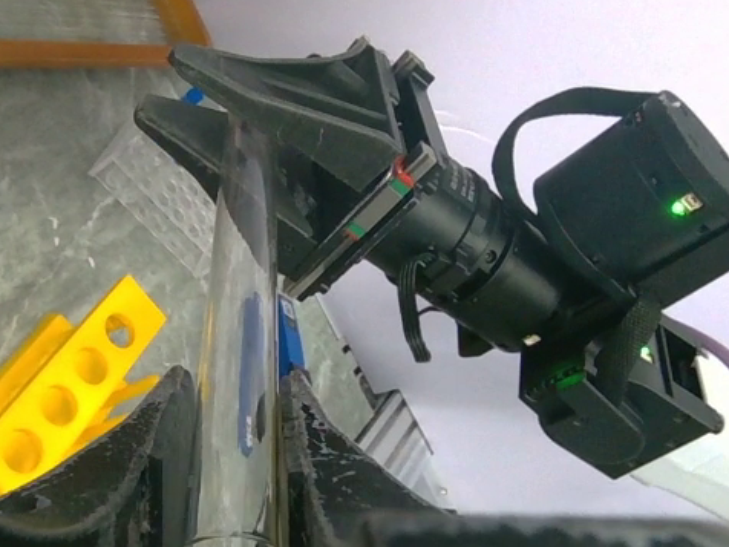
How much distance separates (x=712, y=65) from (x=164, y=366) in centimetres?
50.8

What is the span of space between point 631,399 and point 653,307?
4.2cm

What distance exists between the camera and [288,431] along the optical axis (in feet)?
0.345

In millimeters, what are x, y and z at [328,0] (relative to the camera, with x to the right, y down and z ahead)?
(-39, -274, 680)

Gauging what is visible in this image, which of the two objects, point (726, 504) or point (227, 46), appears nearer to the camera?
point (726, 504)

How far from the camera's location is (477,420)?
781mm

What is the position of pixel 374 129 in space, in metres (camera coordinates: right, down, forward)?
(0.002, -0.050, 0.238)

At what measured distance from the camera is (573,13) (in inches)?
24.00

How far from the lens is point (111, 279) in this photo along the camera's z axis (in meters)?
0.498

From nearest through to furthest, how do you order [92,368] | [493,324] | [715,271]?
1. [715,271]
2. [493,324]
3. [92,368]

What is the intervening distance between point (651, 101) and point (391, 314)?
52.4cm

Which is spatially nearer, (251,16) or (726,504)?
(726,504)

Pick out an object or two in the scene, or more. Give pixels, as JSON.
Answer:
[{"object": "clear tube", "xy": [241, 287]}]

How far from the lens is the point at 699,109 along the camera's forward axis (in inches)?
23.65

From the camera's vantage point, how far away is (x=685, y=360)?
0.337 meters

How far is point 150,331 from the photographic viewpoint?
393mm

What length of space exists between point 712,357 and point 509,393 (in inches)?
16.34

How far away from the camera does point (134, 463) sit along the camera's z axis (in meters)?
0.087
